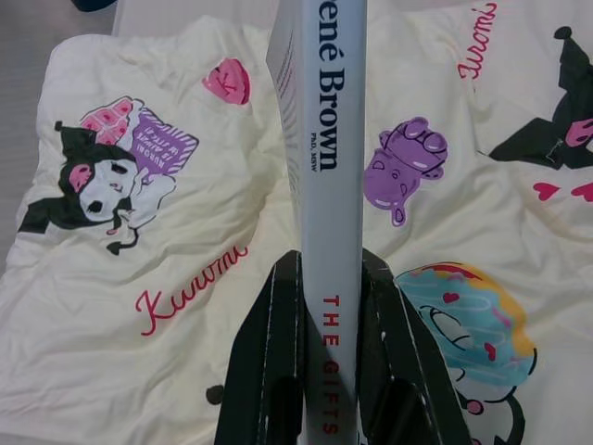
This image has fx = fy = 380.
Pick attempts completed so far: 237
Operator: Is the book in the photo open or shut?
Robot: The book is shut.
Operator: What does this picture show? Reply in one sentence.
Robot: A dark gripper holds a white book spine-up above a wrinkled cream cloth printed with Kuromi cartoon characters and sweets.
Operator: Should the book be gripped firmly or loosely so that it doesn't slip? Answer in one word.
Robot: Firmly
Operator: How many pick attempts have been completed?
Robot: 237 pick attempts
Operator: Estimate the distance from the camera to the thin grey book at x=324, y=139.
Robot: 70mm.
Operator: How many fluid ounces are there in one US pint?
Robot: 16 fluid ounces
